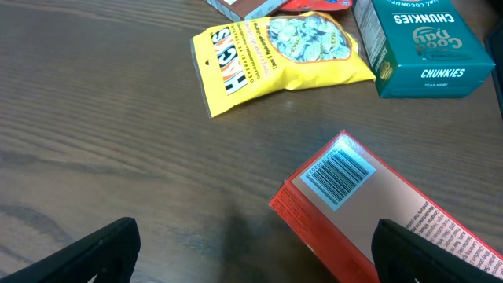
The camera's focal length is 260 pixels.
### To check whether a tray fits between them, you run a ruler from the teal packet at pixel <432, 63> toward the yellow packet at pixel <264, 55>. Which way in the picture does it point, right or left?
left

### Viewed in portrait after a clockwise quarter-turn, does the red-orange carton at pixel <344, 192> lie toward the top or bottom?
bottom

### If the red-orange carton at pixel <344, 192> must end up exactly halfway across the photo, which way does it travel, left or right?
left

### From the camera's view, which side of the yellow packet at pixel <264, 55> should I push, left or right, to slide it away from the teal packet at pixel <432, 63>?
right

